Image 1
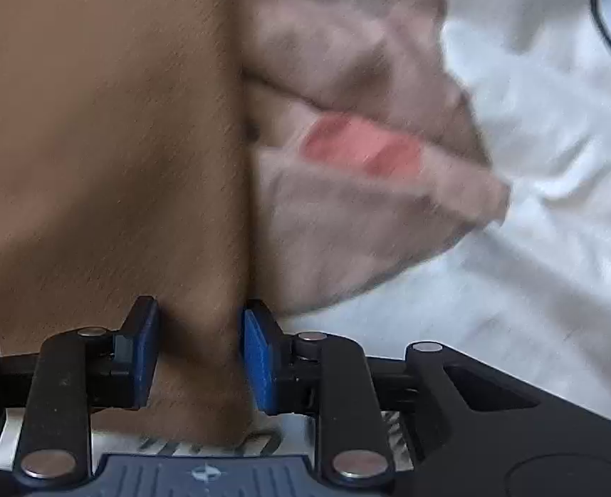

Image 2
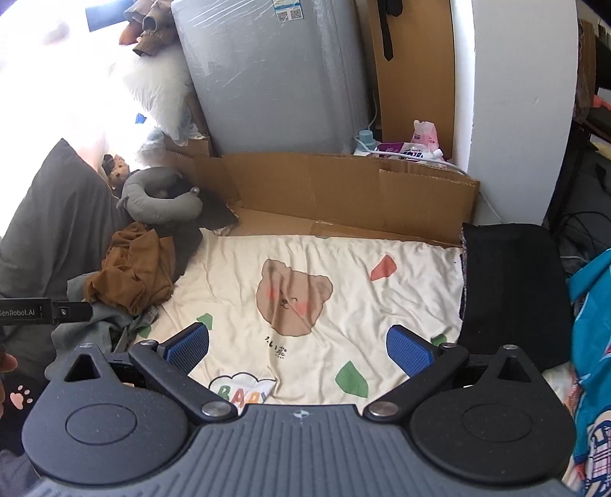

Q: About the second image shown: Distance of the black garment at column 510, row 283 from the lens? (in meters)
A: Roughly 0.469 m from the viewpoint.
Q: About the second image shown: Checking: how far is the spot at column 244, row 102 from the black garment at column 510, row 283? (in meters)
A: Straight line: 0.822 m.
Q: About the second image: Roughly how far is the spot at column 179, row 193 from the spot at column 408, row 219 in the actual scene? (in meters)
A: Around 0.789 m.
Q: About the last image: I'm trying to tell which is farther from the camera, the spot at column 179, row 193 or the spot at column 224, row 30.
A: The farther one is the spot at column 179, row 193.
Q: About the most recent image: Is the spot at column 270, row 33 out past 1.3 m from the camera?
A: Nope.
